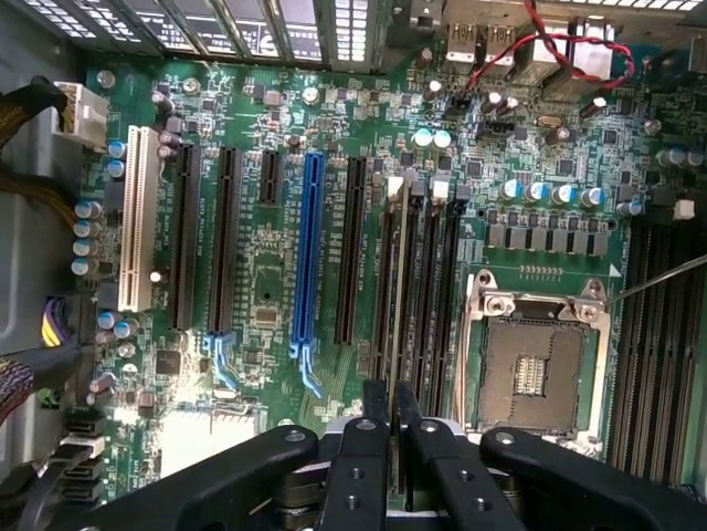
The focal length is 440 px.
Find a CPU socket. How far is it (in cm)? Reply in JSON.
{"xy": [536, 358], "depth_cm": 21.7}
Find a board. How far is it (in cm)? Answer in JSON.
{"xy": [260, 266], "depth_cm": 21.3}
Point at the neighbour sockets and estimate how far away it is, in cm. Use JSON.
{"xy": [444, 289], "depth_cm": 21.2}
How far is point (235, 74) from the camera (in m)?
0.21
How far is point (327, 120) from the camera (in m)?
0.21
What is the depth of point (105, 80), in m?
0.21
